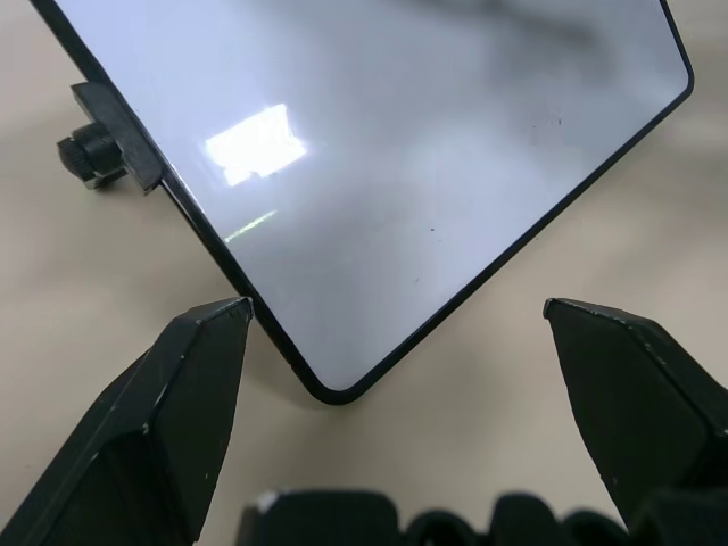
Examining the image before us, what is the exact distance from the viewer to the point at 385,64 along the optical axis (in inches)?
6.46

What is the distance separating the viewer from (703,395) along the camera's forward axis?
0.063 metres

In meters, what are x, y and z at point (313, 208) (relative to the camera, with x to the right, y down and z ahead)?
(-0.016, -0.022, 0.150)

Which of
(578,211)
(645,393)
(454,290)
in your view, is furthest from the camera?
(578,211)

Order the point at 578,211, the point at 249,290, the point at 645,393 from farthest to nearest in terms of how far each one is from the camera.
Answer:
the point at 578,211 → the point at 249,290 → the point at 645,393

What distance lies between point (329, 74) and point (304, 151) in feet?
0.098

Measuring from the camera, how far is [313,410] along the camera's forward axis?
0.168 m

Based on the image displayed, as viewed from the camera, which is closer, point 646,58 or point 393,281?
point 393,281

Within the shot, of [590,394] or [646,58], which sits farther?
[646,58]

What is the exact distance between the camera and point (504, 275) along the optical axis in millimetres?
205

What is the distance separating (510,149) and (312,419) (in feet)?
0.445

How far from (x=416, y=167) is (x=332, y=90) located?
4.1cm

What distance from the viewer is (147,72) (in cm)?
13.1

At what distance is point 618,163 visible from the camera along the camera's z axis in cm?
24.9

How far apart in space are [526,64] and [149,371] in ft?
0.645

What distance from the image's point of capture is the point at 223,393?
8.5cm

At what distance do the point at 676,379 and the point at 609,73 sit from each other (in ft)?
0.675

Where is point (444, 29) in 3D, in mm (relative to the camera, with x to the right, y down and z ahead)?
(32, -98, 176)

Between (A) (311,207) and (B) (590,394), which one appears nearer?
(B) (590,394)

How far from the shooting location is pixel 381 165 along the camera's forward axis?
0.531 feet

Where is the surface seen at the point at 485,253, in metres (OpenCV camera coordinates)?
(0.049, -0.009, 0.179)

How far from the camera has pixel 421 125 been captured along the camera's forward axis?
0.557 feet

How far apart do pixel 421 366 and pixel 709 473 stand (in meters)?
0.122
